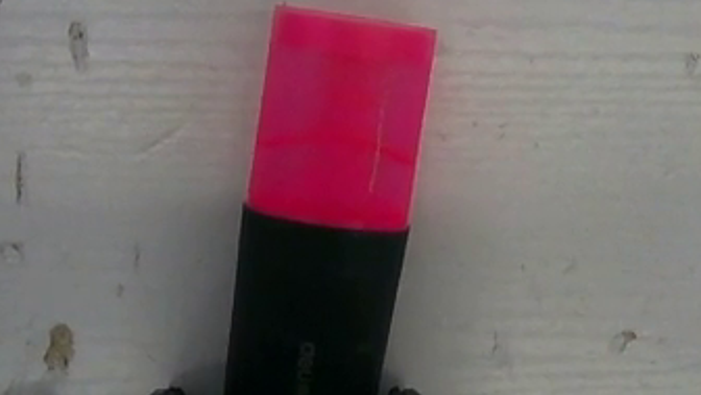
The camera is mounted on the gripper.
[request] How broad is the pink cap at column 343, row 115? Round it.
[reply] 1 inch
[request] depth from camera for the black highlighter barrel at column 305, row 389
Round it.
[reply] 5 inches
